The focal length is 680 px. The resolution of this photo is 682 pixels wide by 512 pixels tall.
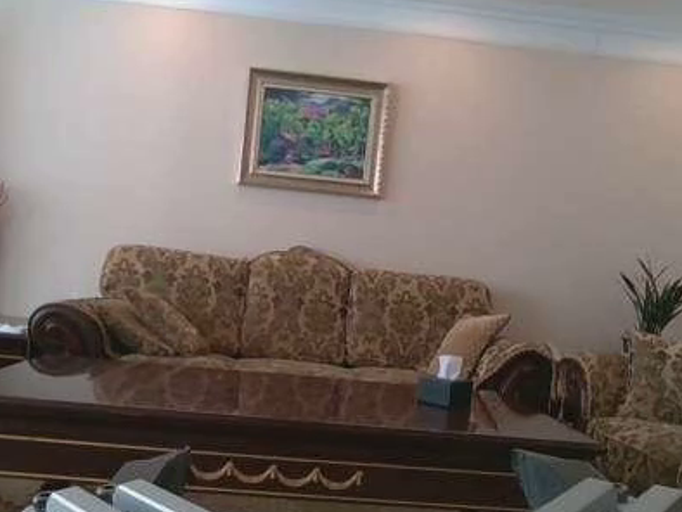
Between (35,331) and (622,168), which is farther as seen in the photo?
(622,168)

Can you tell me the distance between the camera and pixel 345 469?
1.676 meters

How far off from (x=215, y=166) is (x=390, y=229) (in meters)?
1.028

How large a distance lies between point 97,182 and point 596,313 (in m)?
2.892

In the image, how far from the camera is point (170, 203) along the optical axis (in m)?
3.741

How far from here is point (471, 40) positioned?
391.1 cm

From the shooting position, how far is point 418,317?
3.478 metres

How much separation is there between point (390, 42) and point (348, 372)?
1.877 meters

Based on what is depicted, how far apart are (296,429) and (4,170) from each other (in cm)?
280.5

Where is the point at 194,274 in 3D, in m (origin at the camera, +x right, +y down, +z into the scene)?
(-0.748, 0.096, 3.447)

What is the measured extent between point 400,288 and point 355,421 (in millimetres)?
1858

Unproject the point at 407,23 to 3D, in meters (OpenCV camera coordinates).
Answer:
(0.366, -1.289, 3.880)

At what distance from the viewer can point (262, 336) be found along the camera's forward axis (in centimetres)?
341.1

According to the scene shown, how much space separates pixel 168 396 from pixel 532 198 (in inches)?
106.78

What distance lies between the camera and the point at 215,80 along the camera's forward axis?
378.2cm

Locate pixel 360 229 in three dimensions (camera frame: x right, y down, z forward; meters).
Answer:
(0.108, -0.145, 3.823)

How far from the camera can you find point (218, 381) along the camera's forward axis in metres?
2.137

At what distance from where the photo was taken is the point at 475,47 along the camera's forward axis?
391.2 cm

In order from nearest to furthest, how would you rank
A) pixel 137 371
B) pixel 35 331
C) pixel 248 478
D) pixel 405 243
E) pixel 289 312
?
pixel 248 478, pixel 137 371, pixel 35 331, pixel 289 312, pixel 405 243

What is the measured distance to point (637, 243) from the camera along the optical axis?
3940 millimetres

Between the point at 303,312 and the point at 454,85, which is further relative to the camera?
the point at 454,85

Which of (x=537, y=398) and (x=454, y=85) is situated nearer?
(x=537, y=398)

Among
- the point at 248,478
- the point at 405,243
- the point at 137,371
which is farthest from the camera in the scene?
the point at 405,243
